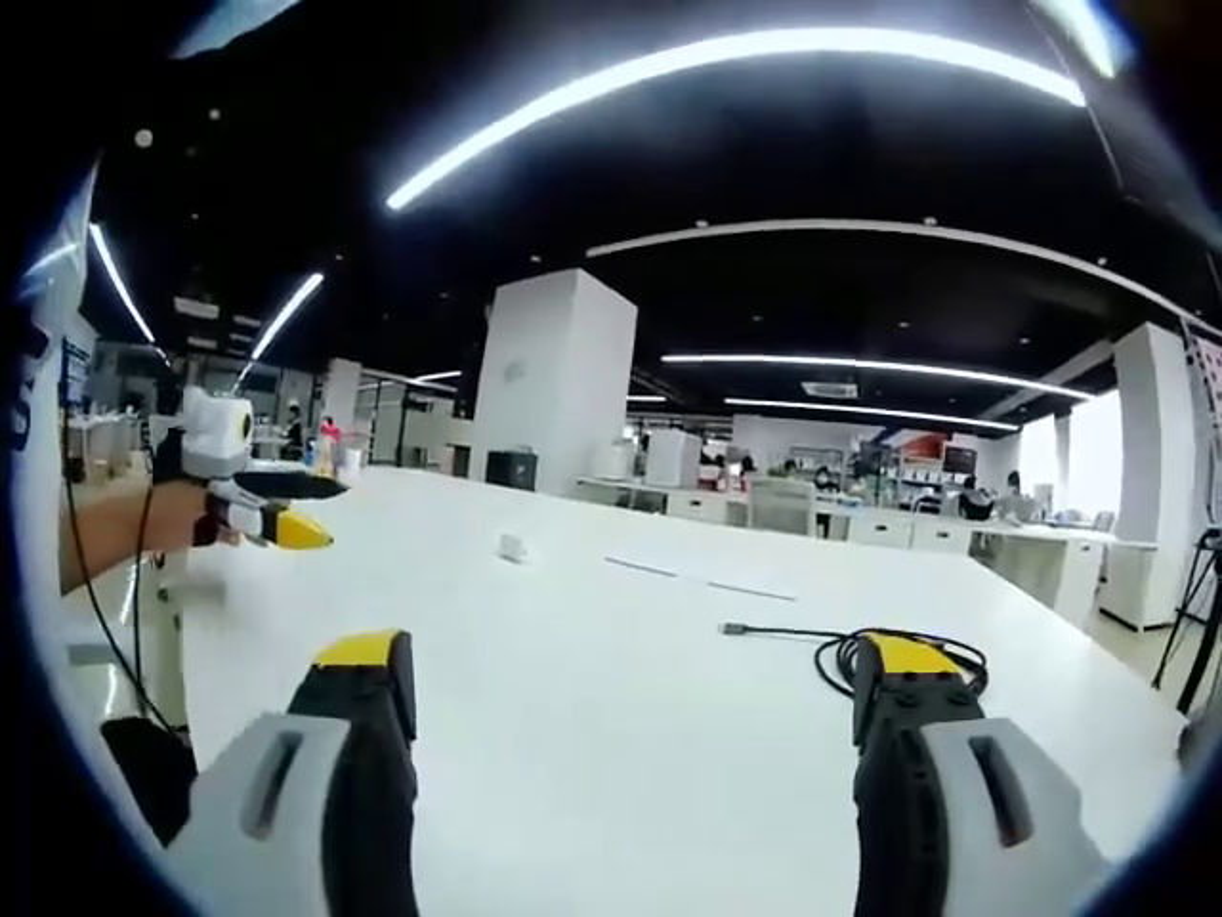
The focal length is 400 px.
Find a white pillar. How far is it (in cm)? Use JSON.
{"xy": [562, 329], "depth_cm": 337.6}
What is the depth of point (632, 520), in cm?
110.8
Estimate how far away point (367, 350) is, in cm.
539.9
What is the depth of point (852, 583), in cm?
57.4
